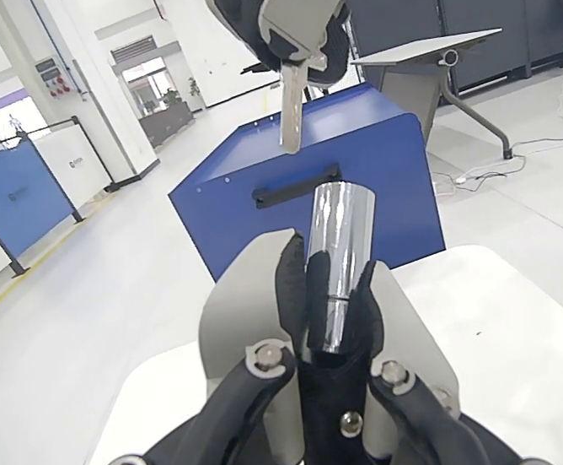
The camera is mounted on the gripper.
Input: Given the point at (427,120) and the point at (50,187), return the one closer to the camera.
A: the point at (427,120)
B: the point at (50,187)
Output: A
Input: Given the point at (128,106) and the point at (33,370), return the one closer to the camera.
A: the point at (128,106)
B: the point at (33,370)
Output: B
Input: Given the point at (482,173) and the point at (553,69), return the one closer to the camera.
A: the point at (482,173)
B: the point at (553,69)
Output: A
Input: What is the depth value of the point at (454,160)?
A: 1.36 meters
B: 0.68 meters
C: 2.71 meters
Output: C
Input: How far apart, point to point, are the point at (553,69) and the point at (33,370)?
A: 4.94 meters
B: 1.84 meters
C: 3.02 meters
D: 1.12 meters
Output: A
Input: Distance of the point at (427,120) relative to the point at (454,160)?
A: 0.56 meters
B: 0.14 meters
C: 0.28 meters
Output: A
